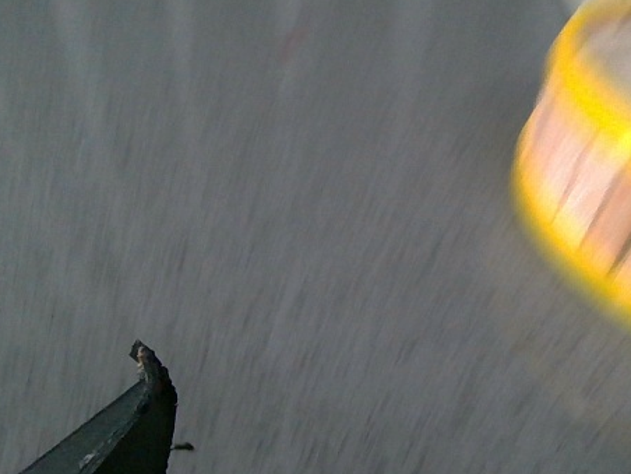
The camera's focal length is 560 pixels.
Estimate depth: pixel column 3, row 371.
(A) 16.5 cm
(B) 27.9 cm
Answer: A
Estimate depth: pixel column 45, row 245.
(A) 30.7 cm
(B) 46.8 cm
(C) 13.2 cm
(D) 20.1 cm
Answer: D
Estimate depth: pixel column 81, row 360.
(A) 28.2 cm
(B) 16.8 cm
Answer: B
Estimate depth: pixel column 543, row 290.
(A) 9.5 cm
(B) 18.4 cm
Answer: B
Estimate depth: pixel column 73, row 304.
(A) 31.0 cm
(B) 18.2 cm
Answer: B
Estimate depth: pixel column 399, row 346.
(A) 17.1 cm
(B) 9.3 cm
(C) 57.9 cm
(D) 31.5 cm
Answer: A
